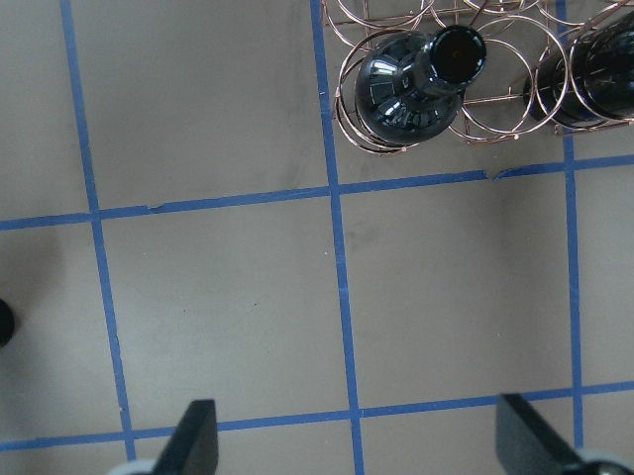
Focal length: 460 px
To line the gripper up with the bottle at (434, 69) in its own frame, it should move 4 cm right and 13 cm up.
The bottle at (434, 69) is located 15 cm from the end effector's fingertips.
